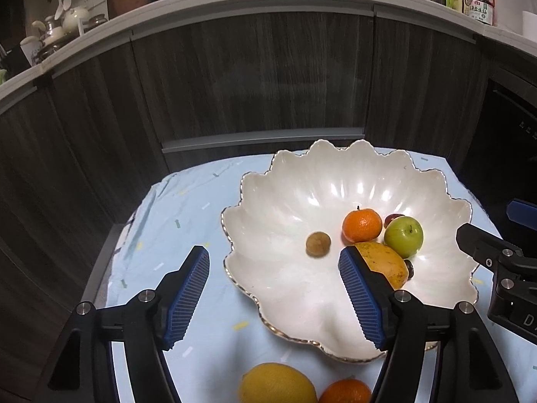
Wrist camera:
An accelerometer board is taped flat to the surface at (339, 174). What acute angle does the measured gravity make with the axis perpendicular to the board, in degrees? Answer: 49
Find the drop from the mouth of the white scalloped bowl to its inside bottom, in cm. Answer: 6.2
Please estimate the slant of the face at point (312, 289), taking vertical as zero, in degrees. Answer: 86
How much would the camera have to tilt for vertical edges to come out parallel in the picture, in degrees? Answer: 44
